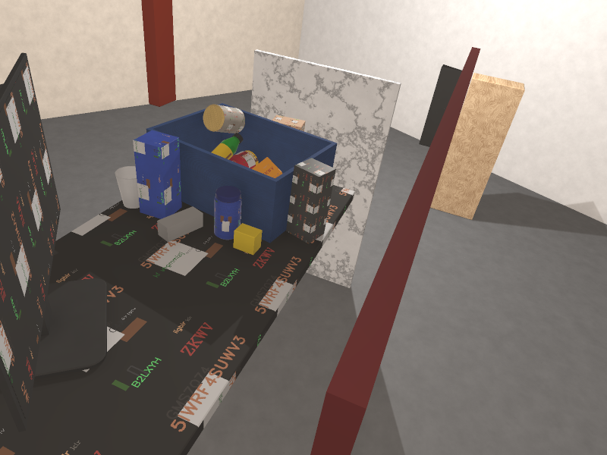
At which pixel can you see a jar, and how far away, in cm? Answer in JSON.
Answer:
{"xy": [227, 211], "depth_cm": 100.2}

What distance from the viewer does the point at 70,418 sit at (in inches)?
25.46

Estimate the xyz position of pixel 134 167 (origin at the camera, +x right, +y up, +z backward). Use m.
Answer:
(-0.428, 0.153, -1.110)

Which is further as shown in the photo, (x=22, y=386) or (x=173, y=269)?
(x=173, y=269)

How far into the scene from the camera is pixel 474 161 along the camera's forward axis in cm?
242.5

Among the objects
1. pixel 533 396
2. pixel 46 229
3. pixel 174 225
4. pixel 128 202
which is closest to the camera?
pixel 46 229

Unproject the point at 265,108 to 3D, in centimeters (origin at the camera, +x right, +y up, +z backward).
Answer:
(-14.7, 45.9, -168.0)

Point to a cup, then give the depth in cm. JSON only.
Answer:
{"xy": [128, 186], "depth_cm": 106.7}

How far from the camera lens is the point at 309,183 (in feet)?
3.28

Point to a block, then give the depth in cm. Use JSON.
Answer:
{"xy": [180, 224], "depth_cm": 102.2}

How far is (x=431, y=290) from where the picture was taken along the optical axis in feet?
6.63

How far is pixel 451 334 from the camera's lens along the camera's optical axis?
1.80m

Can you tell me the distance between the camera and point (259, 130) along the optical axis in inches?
51.06

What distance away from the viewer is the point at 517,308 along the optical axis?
199.1 centimetres

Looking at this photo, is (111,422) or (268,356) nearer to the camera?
(111,422)

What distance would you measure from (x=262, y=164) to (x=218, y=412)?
79.8 cm

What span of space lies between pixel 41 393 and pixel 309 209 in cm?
62.7

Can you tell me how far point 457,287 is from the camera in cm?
205.9

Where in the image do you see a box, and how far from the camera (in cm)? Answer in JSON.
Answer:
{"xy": [309, 199], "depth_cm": 102.0}

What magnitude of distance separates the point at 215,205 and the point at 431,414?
1046 mm

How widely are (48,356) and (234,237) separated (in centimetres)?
43.5
